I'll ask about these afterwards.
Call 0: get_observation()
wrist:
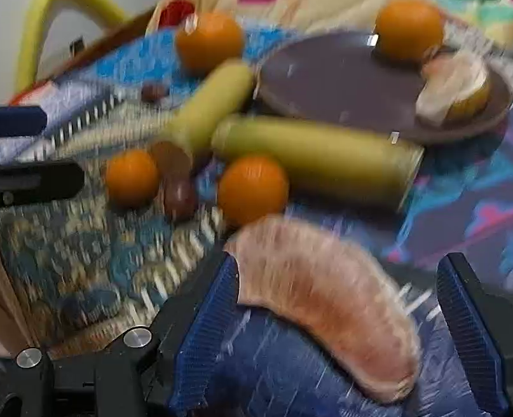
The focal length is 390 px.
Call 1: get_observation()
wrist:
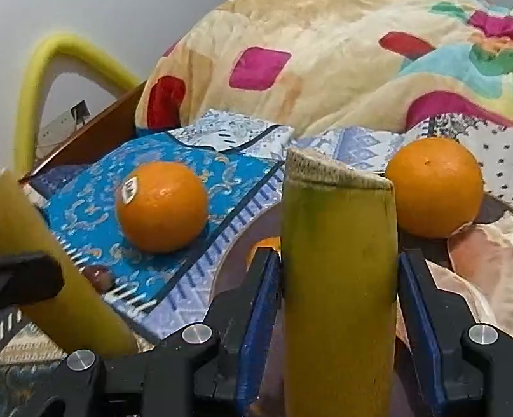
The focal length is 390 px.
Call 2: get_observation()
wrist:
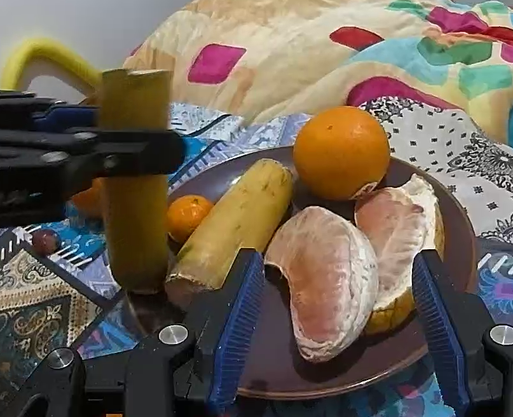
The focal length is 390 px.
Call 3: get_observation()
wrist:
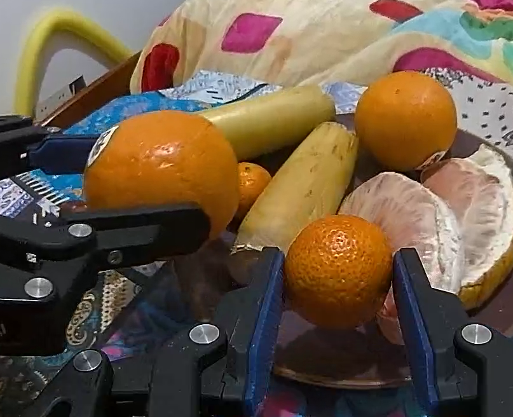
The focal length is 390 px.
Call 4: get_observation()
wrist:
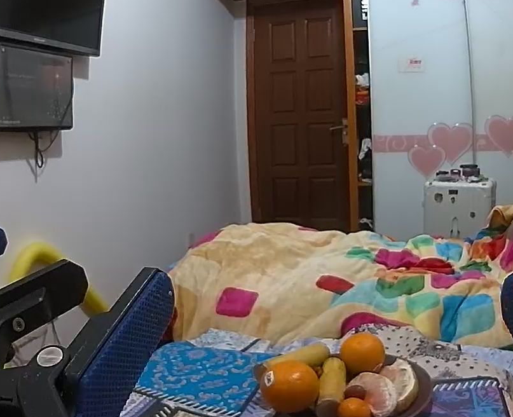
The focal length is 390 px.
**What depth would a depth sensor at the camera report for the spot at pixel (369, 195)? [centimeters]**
235.0cm

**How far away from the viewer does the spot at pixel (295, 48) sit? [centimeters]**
290.9cm

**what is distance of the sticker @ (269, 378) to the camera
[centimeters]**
41.6cm

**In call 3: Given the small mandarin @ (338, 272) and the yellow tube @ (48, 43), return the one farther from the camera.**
the yellow tube

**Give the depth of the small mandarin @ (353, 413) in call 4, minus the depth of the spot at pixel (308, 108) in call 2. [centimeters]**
-8.4cm

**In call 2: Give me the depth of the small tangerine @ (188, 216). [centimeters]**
22.9cm

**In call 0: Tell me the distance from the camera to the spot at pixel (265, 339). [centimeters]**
15.9cm

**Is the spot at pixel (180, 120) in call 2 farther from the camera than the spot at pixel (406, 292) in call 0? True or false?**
true

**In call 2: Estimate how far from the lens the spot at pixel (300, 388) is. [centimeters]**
14.5cm

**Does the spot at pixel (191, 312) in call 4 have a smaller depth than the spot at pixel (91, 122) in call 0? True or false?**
false

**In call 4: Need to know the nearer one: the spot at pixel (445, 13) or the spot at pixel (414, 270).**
the spot at pixel (414, 270)

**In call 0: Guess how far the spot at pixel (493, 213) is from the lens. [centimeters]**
18.9cm

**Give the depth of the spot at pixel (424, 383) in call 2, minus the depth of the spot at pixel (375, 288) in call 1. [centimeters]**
4.6cm

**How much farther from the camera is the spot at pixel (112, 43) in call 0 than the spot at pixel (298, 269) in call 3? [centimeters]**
62.0cm

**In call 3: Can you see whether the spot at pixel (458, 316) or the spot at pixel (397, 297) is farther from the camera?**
the spot at pixel (397, 297)

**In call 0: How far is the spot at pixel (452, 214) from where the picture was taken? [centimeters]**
19.4cm

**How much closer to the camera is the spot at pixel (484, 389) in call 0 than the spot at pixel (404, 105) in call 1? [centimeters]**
34.0cm

